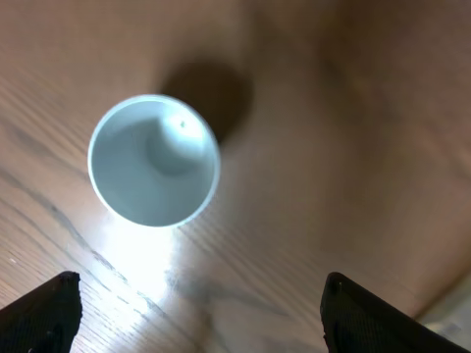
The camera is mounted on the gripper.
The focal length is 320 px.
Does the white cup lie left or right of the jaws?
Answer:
Left.
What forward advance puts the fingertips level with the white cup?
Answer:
0.171 m.
